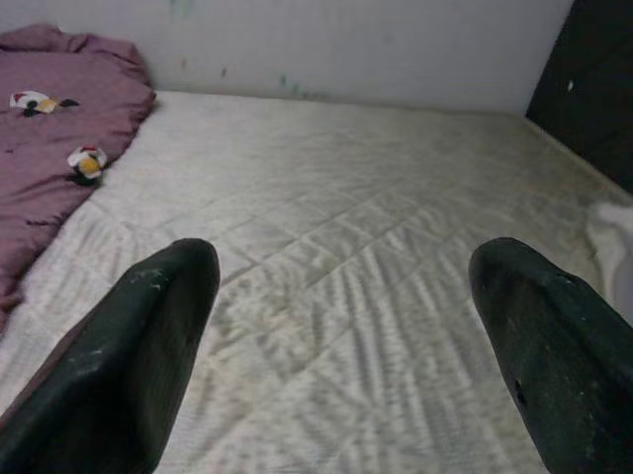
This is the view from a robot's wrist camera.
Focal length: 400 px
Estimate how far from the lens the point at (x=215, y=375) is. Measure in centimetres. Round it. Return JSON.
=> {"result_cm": 49}
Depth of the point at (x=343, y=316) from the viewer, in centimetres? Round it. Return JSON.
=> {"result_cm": 59}
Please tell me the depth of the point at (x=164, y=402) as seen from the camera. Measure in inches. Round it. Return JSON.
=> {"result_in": 3}
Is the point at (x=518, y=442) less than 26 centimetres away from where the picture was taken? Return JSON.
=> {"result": false}
